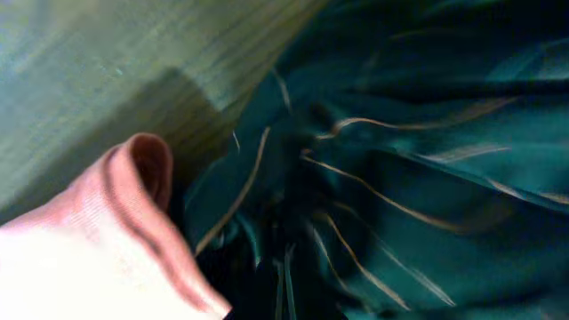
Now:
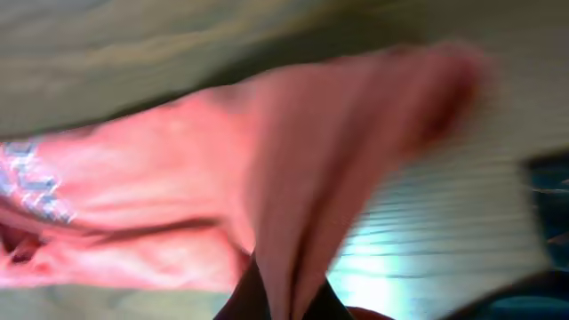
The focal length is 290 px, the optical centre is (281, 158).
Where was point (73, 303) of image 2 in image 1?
out of view
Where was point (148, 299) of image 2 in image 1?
out of view
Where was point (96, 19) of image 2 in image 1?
out of view
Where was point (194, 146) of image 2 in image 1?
out of view
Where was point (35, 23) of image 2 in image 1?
out of view
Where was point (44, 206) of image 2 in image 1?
out of view
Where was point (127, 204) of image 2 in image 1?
out of view
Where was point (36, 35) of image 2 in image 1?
out of view
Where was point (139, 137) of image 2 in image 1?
out of view
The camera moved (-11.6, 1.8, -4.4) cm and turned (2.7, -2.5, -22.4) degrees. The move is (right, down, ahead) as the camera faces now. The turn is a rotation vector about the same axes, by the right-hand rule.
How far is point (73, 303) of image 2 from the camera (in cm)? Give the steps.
Match in image 1: out of view, so can't triangulate
Depth ≈ 32.9 cm
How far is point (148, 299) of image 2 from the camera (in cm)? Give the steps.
Match in image 1: out of view, so can't triangulate
Depth ≈ 28.3 cm
